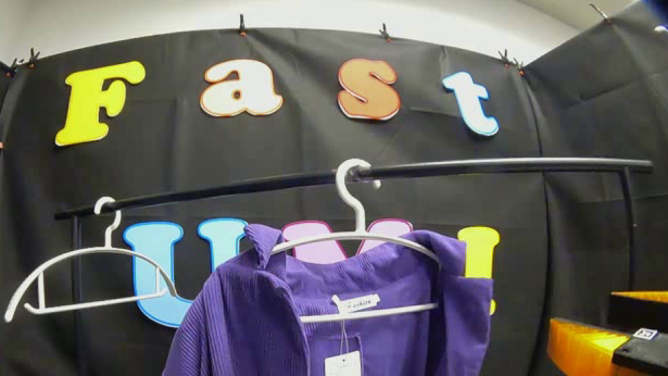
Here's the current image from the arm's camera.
> Quick sanity check: the point at (x=279, y=97) more than 20 inches out from the camera?
yes
> Between the point at (x=206, y=126) and the point at (x=279, y=97), how far is it? Tell me briefly.
The distance from the point at (x=279, y=97) to the point at (x=206, y=126) is 9.2 inches.
> In this picture, how far from the camera is the point at (x=312, y=148)? Tell me briefly.
From the lens, the point at (x=312, y=148) is about 37.2 inches away.
> Estimate the camera's range to the point at (x=495, y=324). Tell me briefly.
The distance from the camera to the point at (x=495, y=324) is 34.6 inches.
> Work out how far the point at (x=127, y=218) is from the camera's viewpoint. Tell me briefly.
Seen from the camera, the point at (x=127, y=218) lies at a depth of 30.5 inches.
> Let me know the depth of the point at (x=49, y=75). Tell me briefly.
The distance between the lens and the point at (x=49, y=75) is 33.0 inches.
